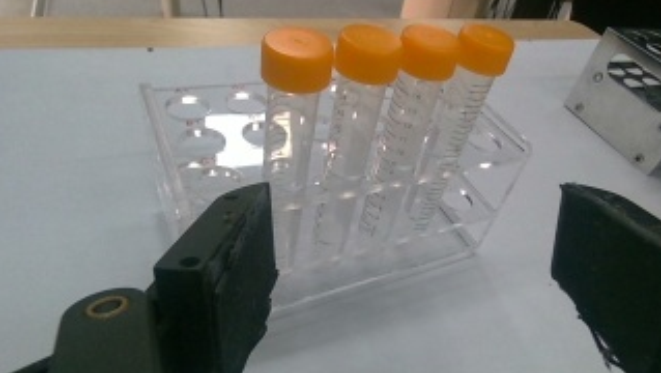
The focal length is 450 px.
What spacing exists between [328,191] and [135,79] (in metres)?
0.222

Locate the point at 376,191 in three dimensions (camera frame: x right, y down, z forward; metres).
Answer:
(0.018, 0.002, 0.173)

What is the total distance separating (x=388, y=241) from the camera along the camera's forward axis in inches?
8.34

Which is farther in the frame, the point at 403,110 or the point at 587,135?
the point at 587,135

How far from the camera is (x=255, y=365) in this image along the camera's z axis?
181 mm

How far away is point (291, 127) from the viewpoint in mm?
143

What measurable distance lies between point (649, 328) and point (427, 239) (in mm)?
175

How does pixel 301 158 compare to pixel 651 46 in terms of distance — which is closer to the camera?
pixel 301 158

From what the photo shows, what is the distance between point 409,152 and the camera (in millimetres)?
176

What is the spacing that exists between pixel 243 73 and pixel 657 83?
31.8 cm

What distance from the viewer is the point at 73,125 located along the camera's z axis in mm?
279

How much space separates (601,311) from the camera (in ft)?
0.269

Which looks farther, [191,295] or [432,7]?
[432,7]

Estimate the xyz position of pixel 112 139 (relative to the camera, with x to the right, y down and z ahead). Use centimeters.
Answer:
(-12.6, -2.7, 27.3)

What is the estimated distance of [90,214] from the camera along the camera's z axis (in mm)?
229

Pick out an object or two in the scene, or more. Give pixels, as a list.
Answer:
- clear plastic rack (494,173)

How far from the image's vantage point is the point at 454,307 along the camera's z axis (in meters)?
0.215

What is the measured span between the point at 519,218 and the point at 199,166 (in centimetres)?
19.9
